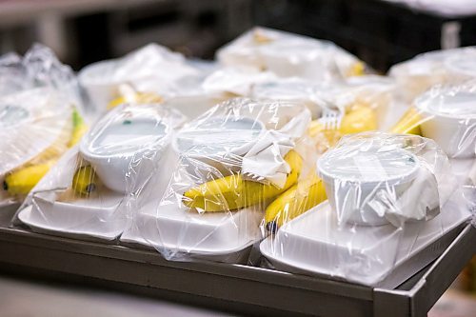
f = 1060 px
need width of the plastic cup with lid at 366,181
Answer in a sentence.
=> The true width of the plastic cup with lid at 366,181 is 0.4 feet.
Distance of the yellow banana at 239,190 from the lens? Answer in a sentence.
=> The distance between the lens and the yellow banana at 239,190 is 4.1 feet.
how far away is the white napkin at 274,151 from the camera in this shot
Answer in a sentence.
=> The white napkin at 274,151 appears at a camera distance of 4.1 feet.
How long is the round lid at 367,165 in actual size? Answer in a sentence.
=> The overall length of the round lid at 367,165 works out to 0.4 feet.
check: width of the yellow banana at 239,190 < 0.06 feet?
=> no
